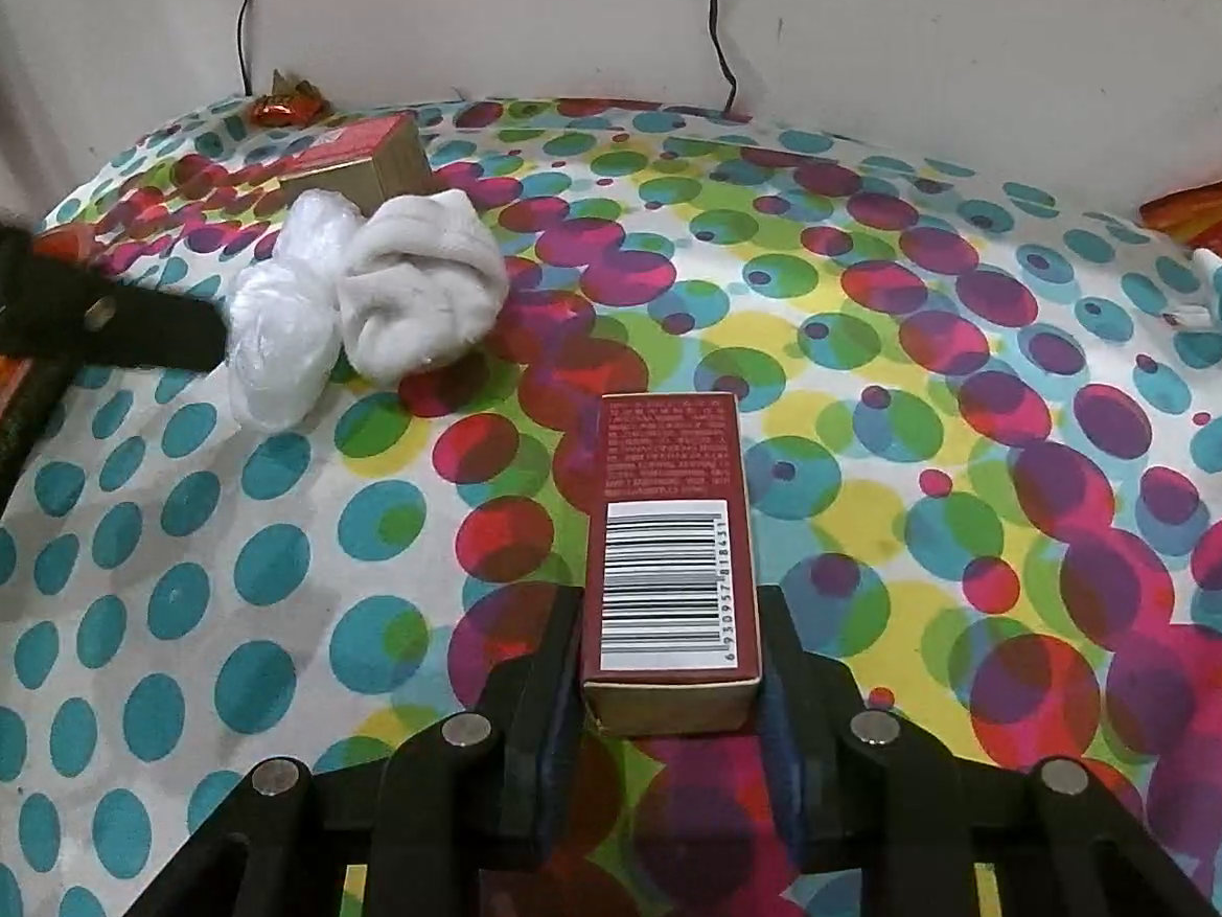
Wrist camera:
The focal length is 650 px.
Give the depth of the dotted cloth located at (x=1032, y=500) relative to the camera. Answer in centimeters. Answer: The depth is 14.2 centimeters.
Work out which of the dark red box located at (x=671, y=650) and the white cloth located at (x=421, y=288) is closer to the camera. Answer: The dark red box, by the look of it.
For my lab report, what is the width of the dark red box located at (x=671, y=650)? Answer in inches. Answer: It measures about 1.1 inches.
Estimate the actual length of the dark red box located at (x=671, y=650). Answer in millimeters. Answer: around 65 millimeters
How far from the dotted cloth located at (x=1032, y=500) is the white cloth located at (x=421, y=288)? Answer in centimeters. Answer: About 16.6 centimeters apart.
